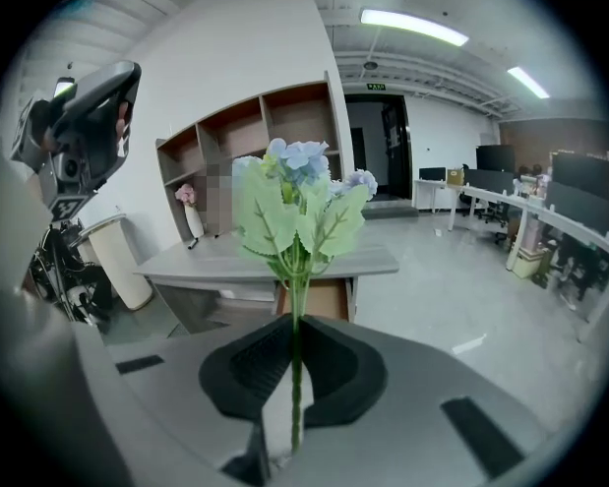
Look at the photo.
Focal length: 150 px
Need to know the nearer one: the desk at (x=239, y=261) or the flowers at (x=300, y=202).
The flowers

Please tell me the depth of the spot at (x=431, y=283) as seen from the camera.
Approximately 1.108 m

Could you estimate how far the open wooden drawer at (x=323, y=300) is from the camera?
Approximately 0.395 m

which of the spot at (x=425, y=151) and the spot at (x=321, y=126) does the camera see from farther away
The spot at (x=425, y=151)

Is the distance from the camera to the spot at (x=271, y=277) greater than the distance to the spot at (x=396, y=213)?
No

